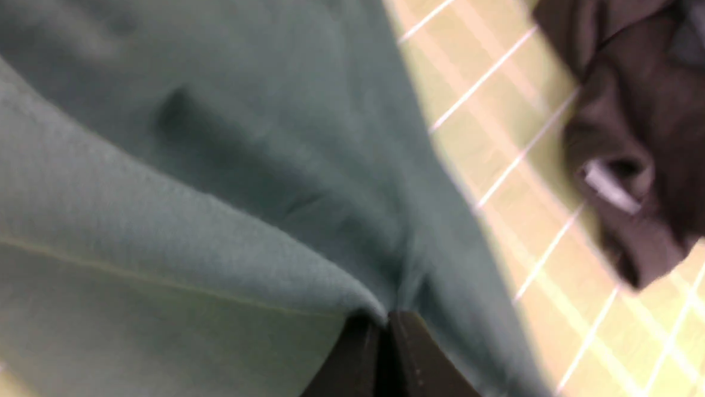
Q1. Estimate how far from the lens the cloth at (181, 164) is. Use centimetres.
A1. 23.8 cm

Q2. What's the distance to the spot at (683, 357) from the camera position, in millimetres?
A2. 333 mm

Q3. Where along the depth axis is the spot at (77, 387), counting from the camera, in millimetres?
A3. 197 mm

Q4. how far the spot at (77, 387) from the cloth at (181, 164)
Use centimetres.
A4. 9.5 cm

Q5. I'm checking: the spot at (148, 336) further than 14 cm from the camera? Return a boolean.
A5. True

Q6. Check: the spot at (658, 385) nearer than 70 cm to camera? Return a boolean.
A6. True

